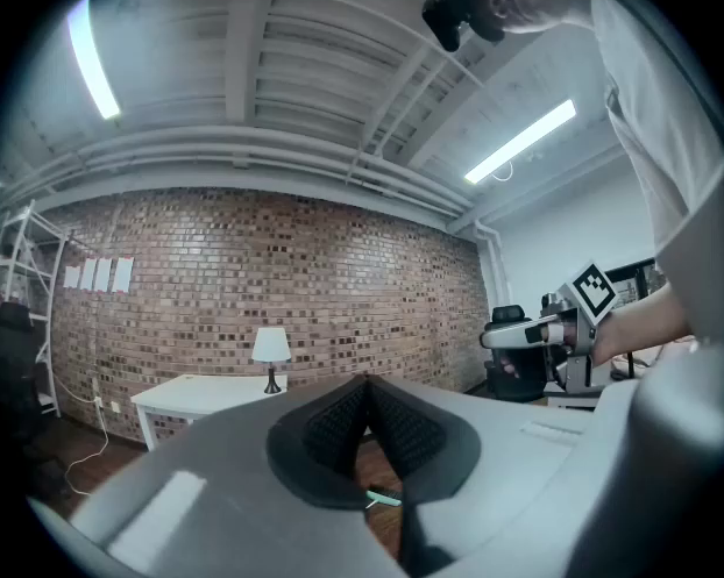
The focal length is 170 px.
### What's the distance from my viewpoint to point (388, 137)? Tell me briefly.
Roughly 4.1 feet from the viewpoint.

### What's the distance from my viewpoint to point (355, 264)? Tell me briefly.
Roughly 5.5 feet from the viewpoint.

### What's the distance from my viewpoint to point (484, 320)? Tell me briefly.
Roughly 8.0 feet from the viewpoint.

